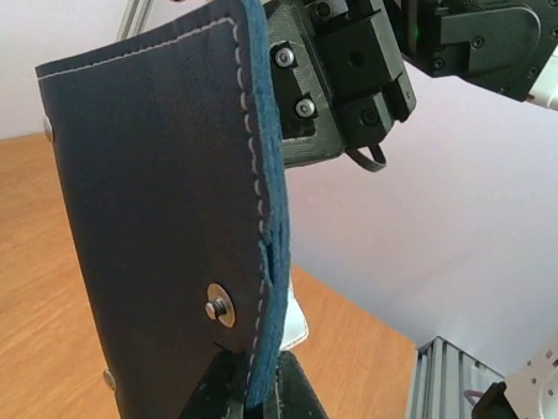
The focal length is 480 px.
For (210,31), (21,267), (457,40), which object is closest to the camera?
(210,31)

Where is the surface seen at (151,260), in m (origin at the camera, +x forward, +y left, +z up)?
(0.108, 0.029, -0.011)

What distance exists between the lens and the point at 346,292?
84.9 centimetres

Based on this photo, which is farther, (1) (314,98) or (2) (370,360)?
(2) (370,360)

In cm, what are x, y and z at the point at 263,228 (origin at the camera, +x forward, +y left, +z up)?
(7.9, 0.3, -0.3)

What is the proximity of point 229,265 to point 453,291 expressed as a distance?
77.3 centimetres

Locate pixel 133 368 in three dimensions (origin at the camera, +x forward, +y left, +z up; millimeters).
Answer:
(130, 40, -44)

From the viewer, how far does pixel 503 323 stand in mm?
787

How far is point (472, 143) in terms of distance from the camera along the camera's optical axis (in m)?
0.72

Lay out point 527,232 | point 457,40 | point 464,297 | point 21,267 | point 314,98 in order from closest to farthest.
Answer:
point 314,98 < point 457,40 < point 21,267 < point 527,232 < point 464,297

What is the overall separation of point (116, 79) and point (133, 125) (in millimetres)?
10

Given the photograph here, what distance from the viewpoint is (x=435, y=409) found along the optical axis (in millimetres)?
655

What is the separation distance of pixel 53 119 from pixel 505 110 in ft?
2.30

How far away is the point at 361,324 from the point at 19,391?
494 mm

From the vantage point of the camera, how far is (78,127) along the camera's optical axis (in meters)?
0.11

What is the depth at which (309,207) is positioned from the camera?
0.83 m

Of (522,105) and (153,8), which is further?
(153,8)

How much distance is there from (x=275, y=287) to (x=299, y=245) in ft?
2.53

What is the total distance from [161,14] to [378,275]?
22.72 inches

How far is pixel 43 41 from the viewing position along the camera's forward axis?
68.9 cm

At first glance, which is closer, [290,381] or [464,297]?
[290,381]

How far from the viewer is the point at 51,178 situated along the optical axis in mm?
688

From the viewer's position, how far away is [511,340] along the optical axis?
2.599ft
